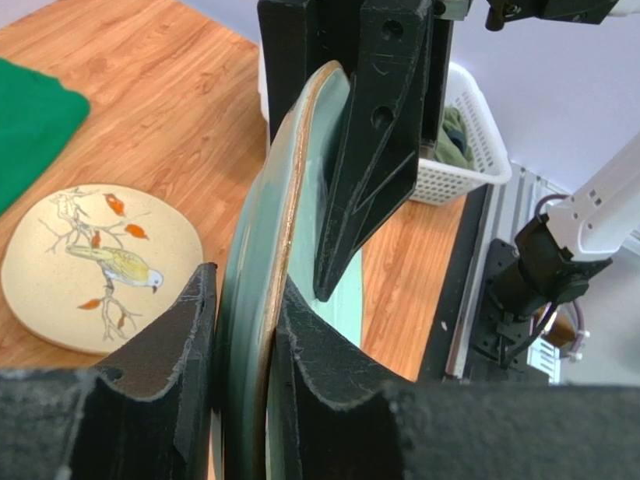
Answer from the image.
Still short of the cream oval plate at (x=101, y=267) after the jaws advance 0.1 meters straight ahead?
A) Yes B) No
A

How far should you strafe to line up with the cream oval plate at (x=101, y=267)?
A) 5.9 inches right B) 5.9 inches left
B

